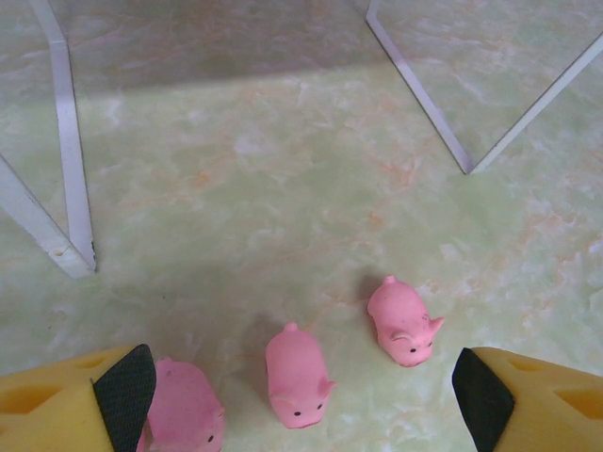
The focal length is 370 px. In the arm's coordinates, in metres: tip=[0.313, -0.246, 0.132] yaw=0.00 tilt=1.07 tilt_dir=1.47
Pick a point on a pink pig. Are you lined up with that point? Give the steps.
Pink pig: at (300, 386)
Where the gripper would land if lowered straight down: (268, 391)
Error right in the image ≈ 0.015 m
Error up in the image ≈ 0.002 m
Image right, in the arm's axes = (cos(yaw), sin(yaw)) = (cos(0.00), sin(0.00)) = (1.000, 0.000)
Image up, in the arm's axes = (-sin(yaw), cos(yaw)) = (0.000, 1.000)
Move = error right · image right + error up · image up = 0.015 · (1.000, 0.000) + 0.002 · (0.000, 1.000) = (0.015, 0.002) m
New position = tip + move = (0.313, -0.246) + (0.015, 0.002) = (0.328, -0.244) m
Length of the move = √(0.015² + 0.002²) = 0.015 m
Lined up (within 0.02 m)? 0.015 < 0.02, so yes
